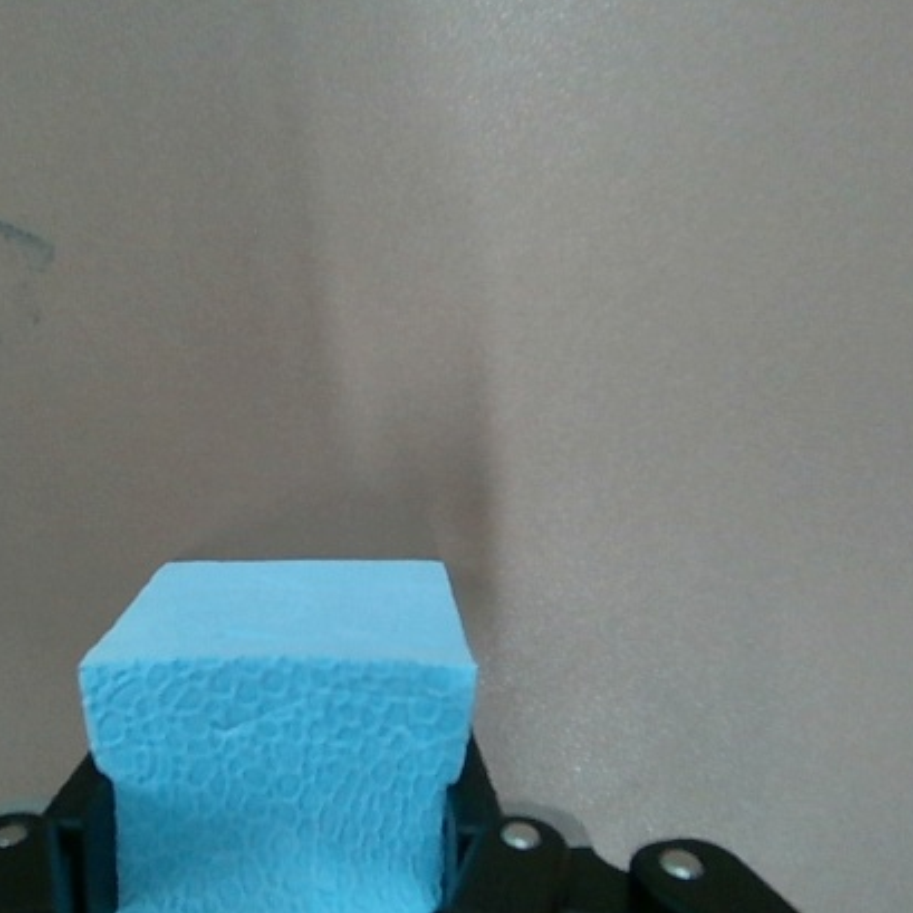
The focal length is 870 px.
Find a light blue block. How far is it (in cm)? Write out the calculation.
Position in the image: (280, 704)
Endpoints: (110, 774), (456, 774)
Size in the image = 456 - 110 = 346 px
Real size ≈ 5.2 cm
Depth = focal length × real size / size in the image = 870 × 5.2 / 346 = 13.1 cm
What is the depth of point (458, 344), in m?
0.179
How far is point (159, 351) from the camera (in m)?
0.182
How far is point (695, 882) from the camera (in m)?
0.104
